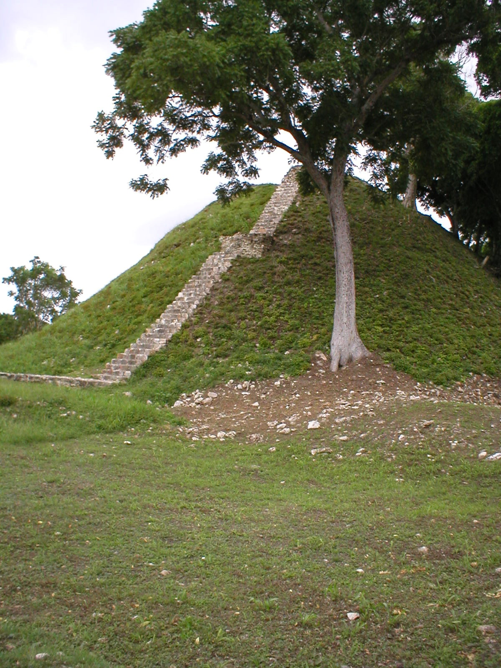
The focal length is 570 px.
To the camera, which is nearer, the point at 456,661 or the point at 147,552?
the point at 456,661

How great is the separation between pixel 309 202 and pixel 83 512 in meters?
16.1

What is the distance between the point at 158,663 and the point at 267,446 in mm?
5538

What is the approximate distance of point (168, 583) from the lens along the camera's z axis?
430cm

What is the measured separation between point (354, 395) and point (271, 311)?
4353 millimetres

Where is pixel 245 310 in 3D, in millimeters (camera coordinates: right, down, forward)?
(-135, -611, 14750)

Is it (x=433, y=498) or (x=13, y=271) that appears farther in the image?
(x=13, y=271)

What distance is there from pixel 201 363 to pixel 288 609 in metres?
9.31

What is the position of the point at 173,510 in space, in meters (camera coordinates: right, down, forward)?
(-0.81, 1.85, 5.96)

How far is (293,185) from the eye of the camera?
2116cm

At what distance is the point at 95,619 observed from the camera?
3.77 meters

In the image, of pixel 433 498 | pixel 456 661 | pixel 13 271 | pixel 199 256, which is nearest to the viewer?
pixel 456 661

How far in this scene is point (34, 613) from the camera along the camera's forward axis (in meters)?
3.81

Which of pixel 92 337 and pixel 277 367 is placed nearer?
pixel 277 367

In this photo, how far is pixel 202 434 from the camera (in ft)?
31.4

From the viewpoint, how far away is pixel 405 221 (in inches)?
777

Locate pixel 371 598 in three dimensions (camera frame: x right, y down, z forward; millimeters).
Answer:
(865, 1889, 4059)

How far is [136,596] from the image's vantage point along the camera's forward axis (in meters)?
4.08

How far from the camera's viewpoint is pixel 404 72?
13305mm

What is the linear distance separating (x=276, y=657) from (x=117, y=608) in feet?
3.86

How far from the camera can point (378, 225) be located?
18.8 meters

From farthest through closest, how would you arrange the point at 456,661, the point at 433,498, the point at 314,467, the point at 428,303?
1. the point at 428,303
2. the point at 314,467
3. the point at 433,498
4. the point at 456,661

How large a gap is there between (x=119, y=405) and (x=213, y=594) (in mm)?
6430
